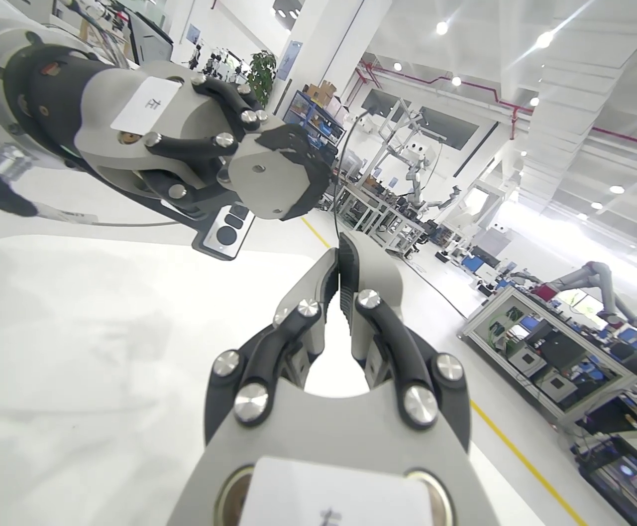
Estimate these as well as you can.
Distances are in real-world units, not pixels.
What is the distance between the spot at pixel (456, 46) and the spot at pixel (167, 175), measured point to point? Reply in plain English. -> 631.4 cm
What is the distance between the spot at pixel (249, 202) and the spot at pixel (557, 26), measured point to point? Reply in plain English. -> 512.9 cm
What is the distance between the spot at pixel (451, 33) and the spot at pixel (135, 424), measured point to point? Reply in plain English. -> 635.1 cm
Tell me whether the spot at pixel (340, 257) is closer to the camera than the spot at pixel (451, 33). Write 1 for yes and 0 for no. -> 1
Camera-to-spot at pixel (135, 424) range? Reply in plain English. -> The depth is 21.1 cm.
How much depth separates the spot at pixel (557, 26) from the spot at pixel (456, 46)? Reply in plain English. -> Something like 142.2 cm.
How far off is the spot at pixel (167, 175) from whoever took this picture? Reply in plain English. -> Approximately 11.6 cm.
